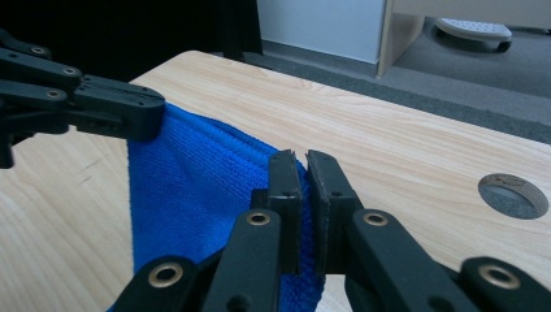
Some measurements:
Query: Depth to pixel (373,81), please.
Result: 56.7 inches
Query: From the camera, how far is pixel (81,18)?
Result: 37.6 inches
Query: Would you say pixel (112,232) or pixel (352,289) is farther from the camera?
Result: pixel (112,232)
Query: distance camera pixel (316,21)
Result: 58.5 inches
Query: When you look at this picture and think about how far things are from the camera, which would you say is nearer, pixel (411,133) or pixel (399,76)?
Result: pixel (411,133)
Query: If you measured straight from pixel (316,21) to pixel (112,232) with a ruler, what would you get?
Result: 58.8 inches
